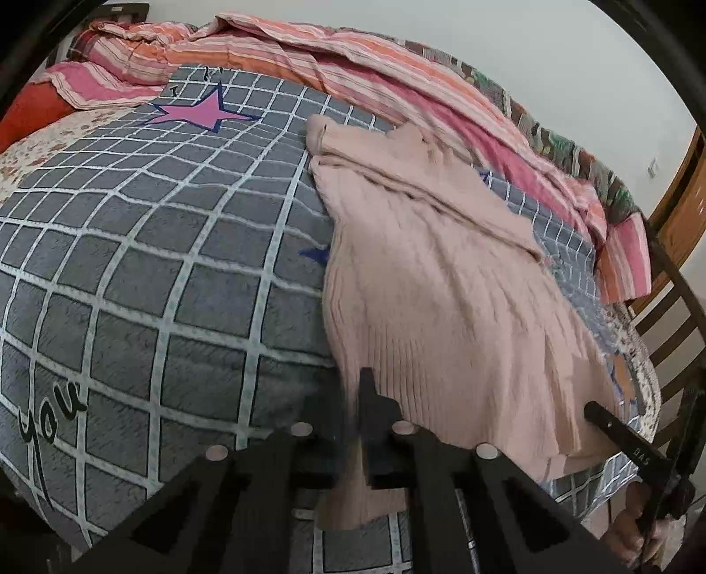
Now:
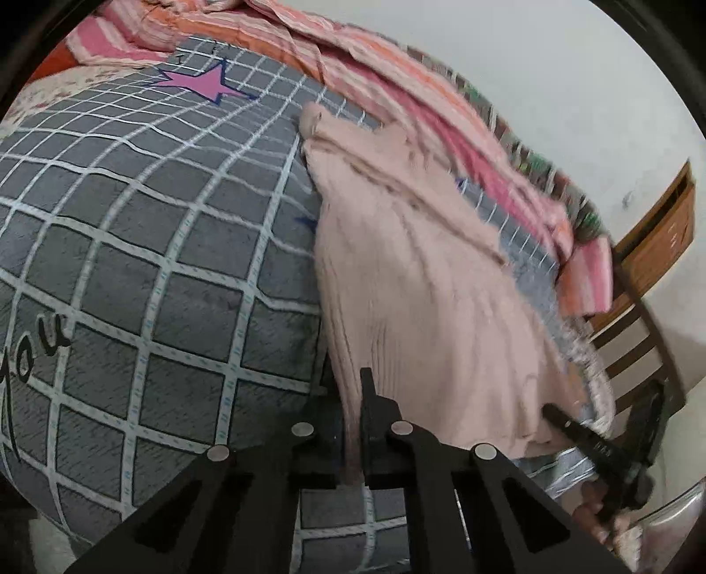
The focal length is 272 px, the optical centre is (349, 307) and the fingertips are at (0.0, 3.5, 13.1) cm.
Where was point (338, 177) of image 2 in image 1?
[350, 193]
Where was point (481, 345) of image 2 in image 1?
[520, 355]
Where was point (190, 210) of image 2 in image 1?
[185, 263]
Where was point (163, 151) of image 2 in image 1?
[156, 197]
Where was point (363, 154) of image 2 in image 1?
[376, 163]
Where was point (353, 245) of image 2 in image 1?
[371, 271]
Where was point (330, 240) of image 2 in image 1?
[344, 270]
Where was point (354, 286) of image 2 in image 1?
[374, 320]
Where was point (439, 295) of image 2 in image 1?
[473, 309]
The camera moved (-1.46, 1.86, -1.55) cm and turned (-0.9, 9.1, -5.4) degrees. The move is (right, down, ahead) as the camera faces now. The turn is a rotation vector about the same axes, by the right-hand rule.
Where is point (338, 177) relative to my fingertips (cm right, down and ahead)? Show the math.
In image 1: (350, 193)
Lens distortion: too large to triangulate
Estimated depth ≈ 22.9 cm
Right of the camera ≈ -1.0 cm
Down from the camera ≈ -11.9 cm
Offset = (right, down, depth) − fingertips = (-1.0, -11.9, 22.9) − (0.0, 3.5, 13.1) = (-1.0, -15.4, 9.8) cm
Between the fingers? no
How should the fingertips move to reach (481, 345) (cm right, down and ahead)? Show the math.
In image 1: (520, 355)
Lens distortion: too large to triangulate
Estimated depth ≈ 19.0 cm
Right of the camera ≈ 10.1 cm
Down from the camera ≈ 2.9 cm
Offset = (right, down, depth) − fingertips = (10.1, 2.9, 19.0) − (0.0, 3.5, 13.1) = (10.1, -0.6, 5.9) cm
Between the fingers? no
